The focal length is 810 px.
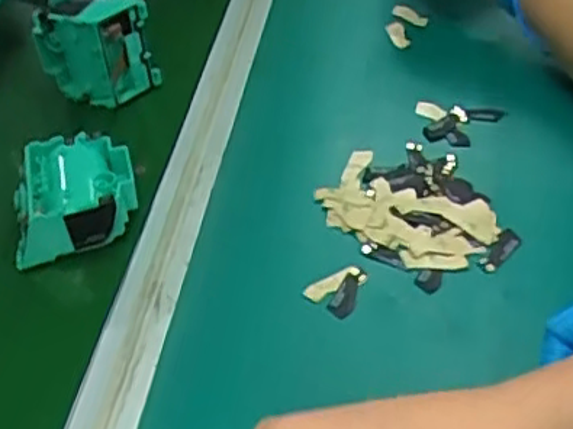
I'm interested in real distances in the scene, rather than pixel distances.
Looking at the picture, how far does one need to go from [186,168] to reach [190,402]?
0.578ft

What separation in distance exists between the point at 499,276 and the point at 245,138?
0.676ft

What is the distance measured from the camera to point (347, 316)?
45.0 centimetres

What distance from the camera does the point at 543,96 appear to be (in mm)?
548

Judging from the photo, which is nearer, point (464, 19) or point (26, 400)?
point (26, 400)

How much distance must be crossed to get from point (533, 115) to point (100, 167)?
11.12 inches

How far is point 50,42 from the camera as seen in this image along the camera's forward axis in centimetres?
59.0

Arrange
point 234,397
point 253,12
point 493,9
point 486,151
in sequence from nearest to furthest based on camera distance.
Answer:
point 234,397
point 486,151
point 493,9
point 253,12

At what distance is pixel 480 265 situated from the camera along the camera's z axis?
1.538 ft

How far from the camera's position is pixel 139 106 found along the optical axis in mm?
607

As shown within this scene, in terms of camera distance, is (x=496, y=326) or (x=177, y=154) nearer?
(x=496, y=326)

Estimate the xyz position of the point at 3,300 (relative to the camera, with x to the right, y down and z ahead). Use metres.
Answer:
(-0.168, 0.051, 0.480)

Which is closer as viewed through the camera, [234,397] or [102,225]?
[234,397]

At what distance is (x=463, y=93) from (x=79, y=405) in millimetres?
333

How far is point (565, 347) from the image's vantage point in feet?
1.18

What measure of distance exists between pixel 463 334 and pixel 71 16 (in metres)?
0.34

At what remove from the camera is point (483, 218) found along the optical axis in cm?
48.8

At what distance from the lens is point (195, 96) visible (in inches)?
22.83

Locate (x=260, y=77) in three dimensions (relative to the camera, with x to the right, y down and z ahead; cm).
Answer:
(-2.0, -10.3, 61.1)

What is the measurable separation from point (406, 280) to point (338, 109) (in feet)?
0.59

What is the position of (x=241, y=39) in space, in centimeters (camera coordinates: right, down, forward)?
(-3.6, -13.8, 64.1)

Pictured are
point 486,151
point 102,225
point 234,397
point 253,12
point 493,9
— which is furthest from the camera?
point 253,12

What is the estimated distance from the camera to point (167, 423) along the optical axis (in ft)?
1.33
